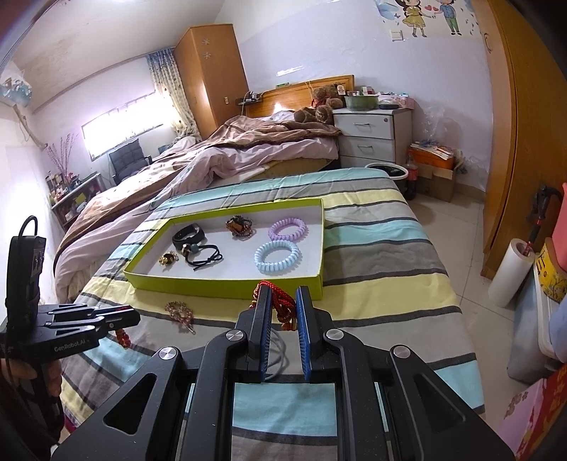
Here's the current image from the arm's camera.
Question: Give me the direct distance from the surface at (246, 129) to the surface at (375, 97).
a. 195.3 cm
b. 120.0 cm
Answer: b

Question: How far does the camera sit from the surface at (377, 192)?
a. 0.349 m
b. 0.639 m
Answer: a

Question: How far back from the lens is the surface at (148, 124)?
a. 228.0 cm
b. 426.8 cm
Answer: a

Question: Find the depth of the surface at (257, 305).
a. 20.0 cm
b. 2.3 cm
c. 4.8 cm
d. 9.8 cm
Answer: d

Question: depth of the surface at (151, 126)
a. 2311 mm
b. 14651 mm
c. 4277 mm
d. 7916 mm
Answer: a

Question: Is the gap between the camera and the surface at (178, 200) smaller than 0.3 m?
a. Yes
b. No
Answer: b

